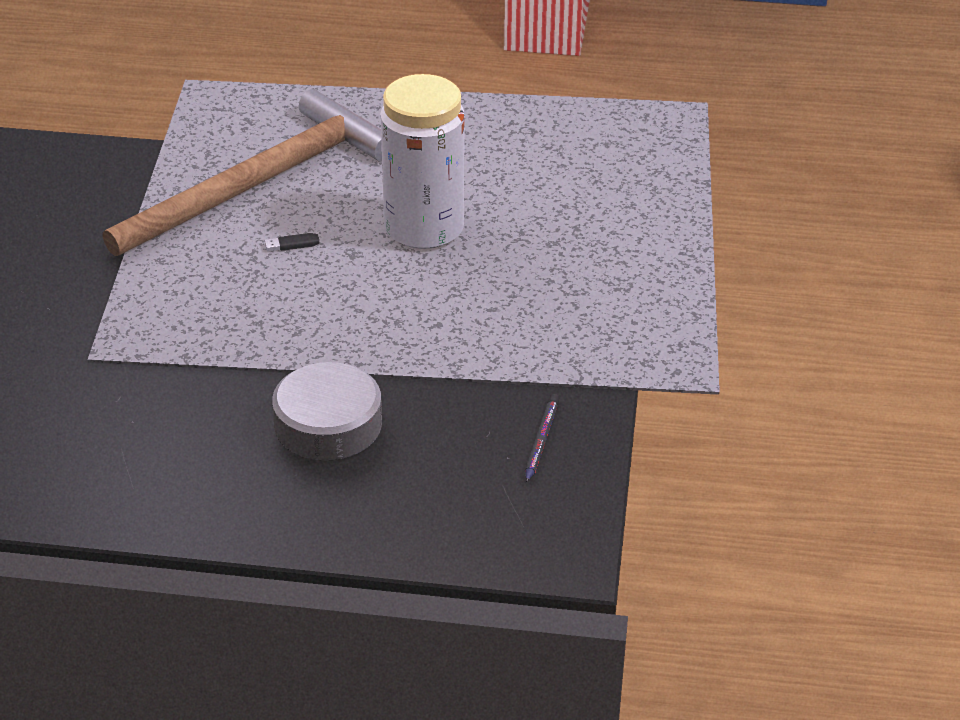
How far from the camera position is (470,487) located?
4.780 ft

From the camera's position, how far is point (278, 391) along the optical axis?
148.7cm

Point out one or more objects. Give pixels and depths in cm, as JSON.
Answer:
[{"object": "can", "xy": [327, 411], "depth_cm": 147.0}, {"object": "pen", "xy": [541, 436], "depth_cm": 148.9}]

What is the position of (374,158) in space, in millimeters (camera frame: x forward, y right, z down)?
(1782, -99, -189)

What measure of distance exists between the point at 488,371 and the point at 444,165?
19.2 cm

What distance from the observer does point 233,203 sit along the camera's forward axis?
173.2 cm

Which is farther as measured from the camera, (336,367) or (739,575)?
(739,575)

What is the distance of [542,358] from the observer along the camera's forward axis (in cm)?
156.9

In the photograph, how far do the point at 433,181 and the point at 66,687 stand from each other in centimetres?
58.5

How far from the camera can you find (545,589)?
1.377 metres

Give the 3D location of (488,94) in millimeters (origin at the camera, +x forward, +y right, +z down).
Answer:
(1875, 8, -262)

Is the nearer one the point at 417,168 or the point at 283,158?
the point at 417,168

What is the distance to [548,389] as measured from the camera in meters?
1.544

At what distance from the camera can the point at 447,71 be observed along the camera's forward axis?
3.322 metres

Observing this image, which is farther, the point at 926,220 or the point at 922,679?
the point at 926,220

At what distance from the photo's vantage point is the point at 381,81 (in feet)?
10.812

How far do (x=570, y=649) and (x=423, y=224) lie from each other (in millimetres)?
598
